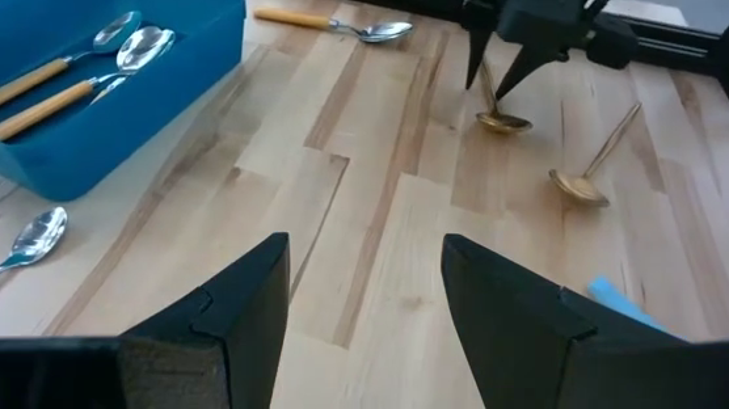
Is the blue-handled spoon at (34, 243) the wrong answer to 'which is more to the right in this image, the blue-handled spoon at (34, 243) or the orange handle at (303, 20)?' yes
Is `depth(the blue-handled spoon at (34, 243)) - depth(the thin gold spoon handle at (620, 129))` positive or negative? negative
Which edge should a side-to-side scan start from, right or left, if the orange handle at (303, 20) is meant to come after the thin gold spoon handle at (620, 129)? right
Treating the image as a 2D array with row 0 at the bottom, is the blue-handled spoon at (34, 243) in a higher-numbered row than the thin gold spoon handle at (620, 129)? no
For an observer way out past the orange handle at (303, 20) and the blue-handled spoon at (34, 243), facing the camera, which would be the background object, the blue-handled spoon at (34, 243) or the orange handle at (303, 20)? the blue-handled spoon
To wedge a folded napkin into the gap between the blue-handled spoon at (34, 243) and the thin gold spoon handle at (620, 129), which side of the thin gold spoon handle at (620, 129) should it go against, from the camera's view: right or left? left
